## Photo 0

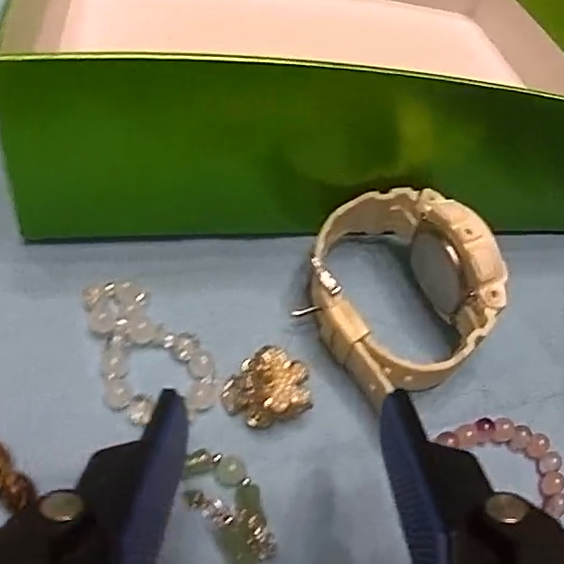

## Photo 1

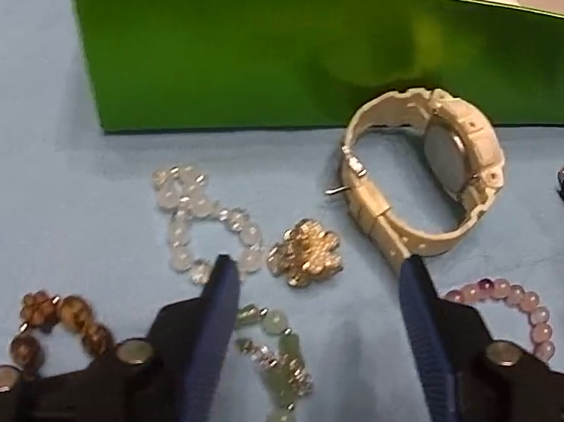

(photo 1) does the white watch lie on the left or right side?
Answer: right
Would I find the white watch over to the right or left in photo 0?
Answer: right
